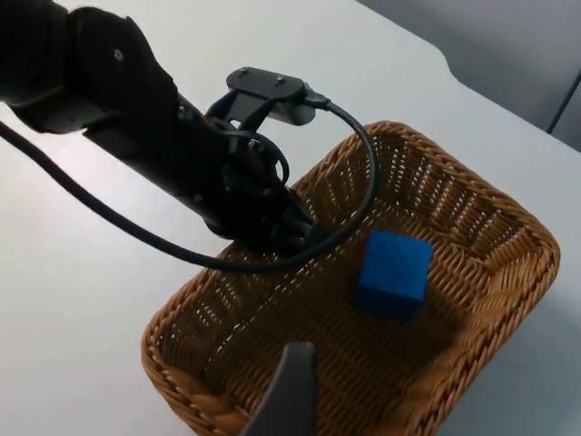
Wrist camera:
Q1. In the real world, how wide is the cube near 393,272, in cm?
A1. 5.0 cm

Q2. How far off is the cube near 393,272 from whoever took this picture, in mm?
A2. 426 mm

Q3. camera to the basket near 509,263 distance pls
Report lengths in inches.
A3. 18.3 in

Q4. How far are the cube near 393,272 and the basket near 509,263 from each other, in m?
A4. 0.111 m

